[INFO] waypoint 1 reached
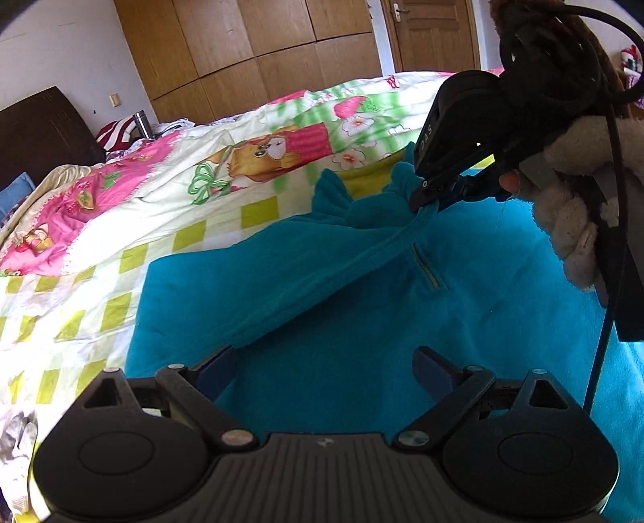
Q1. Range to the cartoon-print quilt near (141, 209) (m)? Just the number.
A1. 0.450

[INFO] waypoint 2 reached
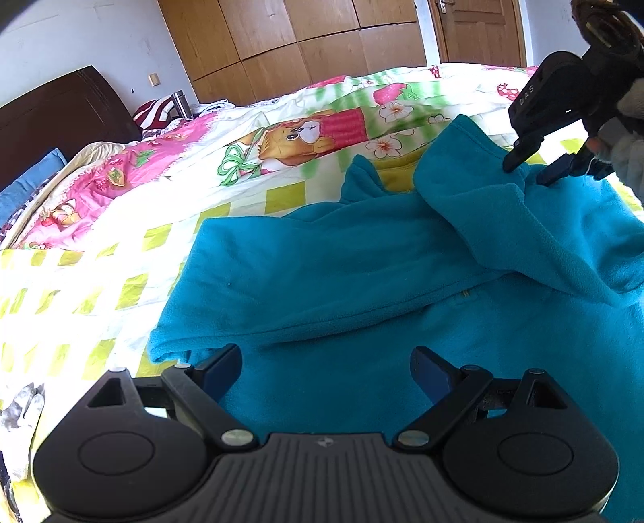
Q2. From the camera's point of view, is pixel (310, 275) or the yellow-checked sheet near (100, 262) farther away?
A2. yellow-checked sheet near (100, 262)

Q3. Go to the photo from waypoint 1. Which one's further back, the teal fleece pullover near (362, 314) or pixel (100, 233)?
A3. pixel (100, 233)

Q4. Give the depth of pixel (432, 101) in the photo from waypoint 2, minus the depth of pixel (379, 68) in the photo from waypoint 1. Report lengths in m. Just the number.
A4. -1.234

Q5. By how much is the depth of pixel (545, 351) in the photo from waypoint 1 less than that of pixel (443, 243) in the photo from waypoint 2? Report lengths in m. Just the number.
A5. 0.062

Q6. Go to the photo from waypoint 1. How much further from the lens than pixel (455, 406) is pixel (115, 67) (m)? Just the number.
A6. 1.112

